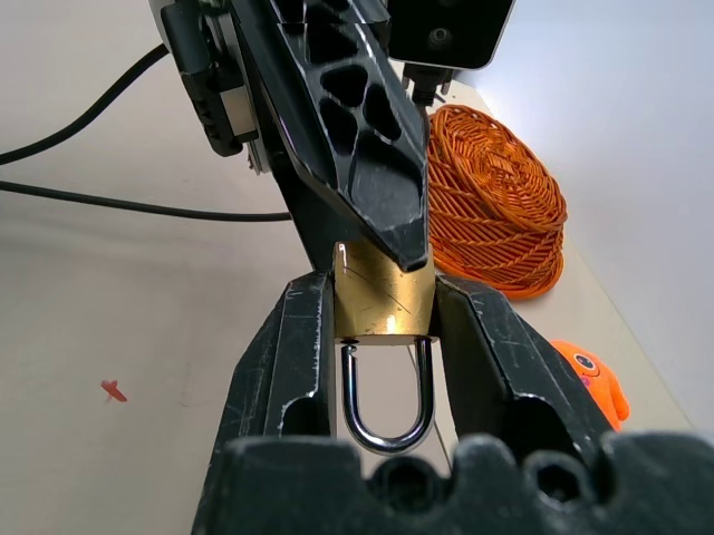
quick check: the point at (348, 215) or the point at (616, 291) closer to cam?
The point at (348, 215).
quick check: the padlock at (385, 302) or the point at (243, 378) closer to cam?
The point at (243, 378).
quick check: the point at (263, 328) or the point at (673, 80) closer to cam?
The point at (263, 328).
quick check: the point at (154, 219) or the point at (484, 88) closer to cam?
The point at (154, 219).
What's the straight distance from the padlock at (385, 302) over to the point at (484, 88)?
856 millimeters.
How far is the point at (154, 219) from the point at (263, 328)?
262 millimeters.
